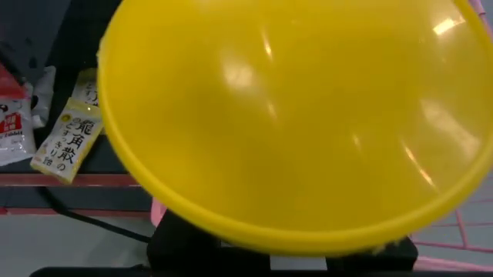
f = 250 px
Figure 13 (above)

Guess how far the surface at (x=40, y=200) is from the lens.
100.2 cm
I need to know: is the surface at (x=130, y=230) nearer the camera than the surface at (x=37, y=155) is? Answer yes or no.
No
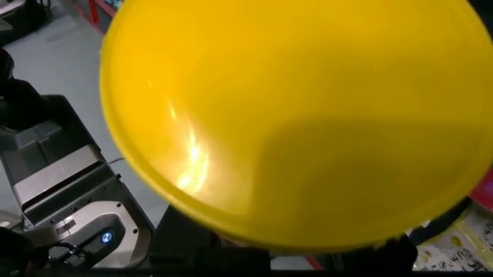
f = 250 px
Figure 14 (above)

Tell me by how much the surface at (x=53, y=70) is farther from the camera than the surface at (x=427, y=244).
129.1 cm
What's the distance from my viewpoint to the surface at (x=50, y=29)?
213.6 cm
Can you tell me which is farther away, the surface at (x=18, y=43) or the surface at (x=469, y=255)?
The surface at (x=18, y=43)
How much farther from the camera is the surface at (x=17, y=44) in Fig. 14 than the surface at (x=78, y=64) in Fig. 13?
140.4 cm
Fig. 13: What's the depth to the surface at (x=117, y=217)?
103.5 cm
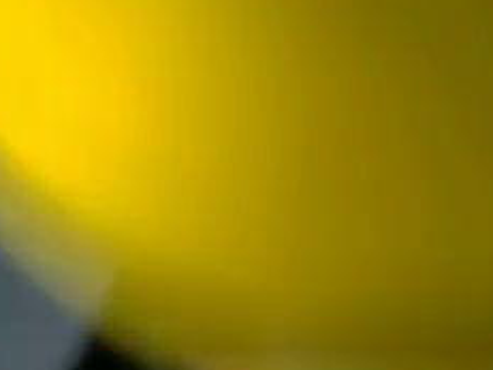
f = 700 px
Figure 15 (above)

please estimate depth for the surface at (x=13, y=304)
26.7 cm
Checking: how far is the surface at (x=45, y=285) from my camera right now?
27.0 cm
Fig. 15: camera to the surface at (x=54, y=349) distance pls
25.6 cm
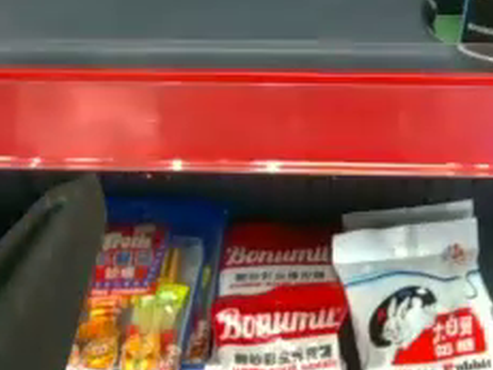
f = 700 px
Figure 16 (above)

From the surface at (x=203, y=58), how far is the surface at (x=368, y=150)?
7.2 cm
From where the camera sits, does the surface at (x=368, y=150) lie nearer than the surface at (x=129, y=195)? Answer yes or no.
Yes
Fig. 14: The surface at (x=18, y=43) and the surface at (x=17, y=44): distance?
1.3 cm
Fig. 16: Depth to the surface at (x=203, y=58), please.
27.5 cm
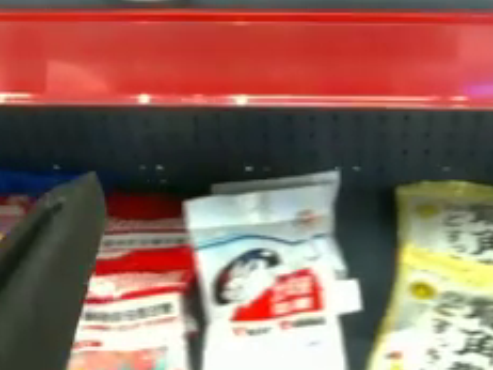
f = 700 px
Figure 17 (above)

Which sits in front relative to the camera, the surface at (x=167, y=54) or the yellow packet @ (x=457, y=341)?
The surface at (x=167, y=54)
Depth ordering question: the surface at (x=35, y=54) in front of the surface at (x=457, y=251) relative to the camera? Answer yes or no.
Yes
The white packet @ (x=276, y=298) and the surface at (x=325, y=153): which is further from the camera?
The surface at (x=325, y=153)
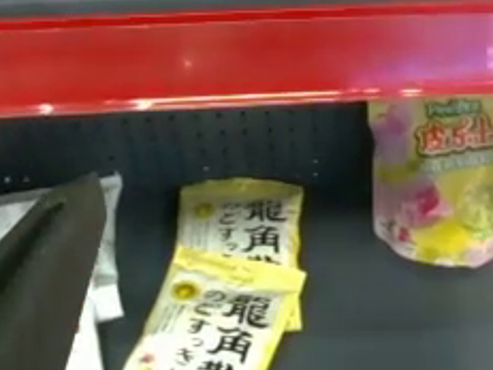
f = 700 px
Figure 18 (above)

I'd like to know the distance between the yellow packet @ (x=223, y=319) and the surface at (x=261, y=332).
3.9 cm
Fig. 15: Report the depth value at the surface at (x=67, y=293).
26.8 cm
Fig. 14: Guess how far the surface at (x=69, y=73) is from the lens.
184.2 cm
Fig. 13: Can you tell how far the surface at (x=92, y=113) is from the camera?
62.7 cm
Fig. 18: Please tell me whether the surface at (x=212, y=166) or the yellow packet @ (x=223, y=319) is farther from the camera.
The surface at (x=212, y=166)
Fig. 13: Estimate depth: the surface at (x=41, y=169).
58.9 cm
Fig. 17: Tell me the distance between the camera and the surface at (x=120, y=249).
72.5 cm
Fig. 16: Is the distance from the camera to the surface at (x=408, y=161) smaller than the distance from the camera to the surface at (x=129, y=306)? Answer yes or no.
Yes
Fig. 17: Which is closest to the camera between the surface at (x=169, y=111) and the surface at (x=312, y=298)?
The surface at (x=312, y=298)
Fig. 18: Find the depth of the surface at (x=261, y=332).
63.2 cm
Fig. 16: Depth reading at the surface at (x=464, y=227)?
65.7 cm
